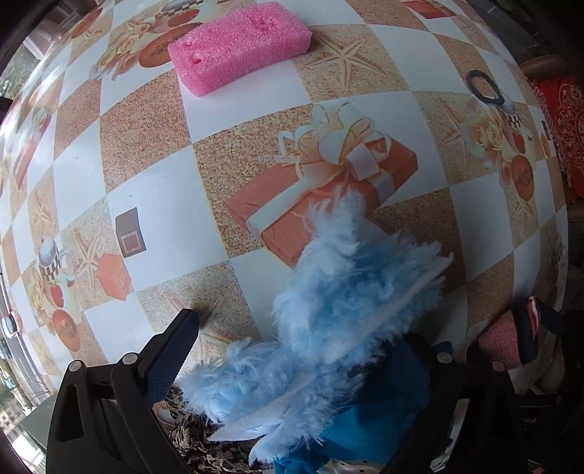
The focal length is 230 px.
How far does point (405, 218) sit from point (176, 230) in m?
0.119

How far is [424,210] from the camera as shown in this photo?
105 mm

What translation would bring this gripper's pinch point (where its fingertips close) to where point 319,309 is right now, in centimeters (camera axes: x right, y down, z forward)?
(1.3, -1.2, -5.0)

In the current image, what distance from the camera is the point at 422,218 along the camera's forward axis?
0.106 metres

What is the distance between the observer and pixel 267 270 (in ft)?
0.356

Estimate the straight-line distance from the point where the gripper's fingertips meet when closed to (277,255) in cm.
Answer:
3.9

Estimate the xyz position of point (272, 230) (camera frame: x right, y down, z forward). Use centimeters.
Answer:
(-0.7, -0.9, 10.6)

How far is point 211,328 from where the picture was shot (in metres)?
0.112

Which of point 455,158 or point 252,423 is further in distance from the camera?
point 455,158

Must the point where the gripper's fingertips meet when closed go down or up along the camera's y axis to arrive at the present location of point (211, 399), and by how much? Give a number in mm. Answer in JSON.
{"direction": "down", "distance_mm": 35}

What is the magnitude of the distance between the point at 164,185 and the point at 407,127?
13.7 cm

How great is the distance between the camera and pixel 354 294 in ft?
0.264

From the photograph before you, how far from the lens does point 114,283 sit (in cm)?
10.9

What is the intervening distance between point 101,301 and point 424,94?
250mm

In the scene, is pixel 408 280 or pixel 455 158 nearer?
pixel 408 280

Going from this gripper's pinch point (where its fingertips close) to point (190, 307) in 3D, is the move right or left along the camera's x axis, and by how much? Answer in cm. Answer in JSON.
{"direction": "left", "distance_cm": 5.2}

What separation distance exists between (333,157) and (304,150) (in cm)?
1.5

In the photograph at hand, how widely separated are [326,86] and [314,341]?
12.3 centimetres

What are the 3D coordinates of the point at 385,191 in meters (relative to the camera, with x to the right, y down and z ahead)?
(0.051, -0.029, 0.104)

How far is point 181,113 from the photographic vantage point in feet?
0.318

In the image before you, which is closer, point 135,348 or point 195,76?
point 195,76

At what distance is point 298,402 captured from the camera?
70mm

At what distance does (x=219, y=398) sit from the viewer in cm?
8.2

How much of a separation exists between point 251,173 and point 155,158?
56 millimetres

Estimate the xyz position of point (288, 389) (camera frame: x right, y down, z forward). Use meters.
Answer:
(0.001, 0.054, 0.075)
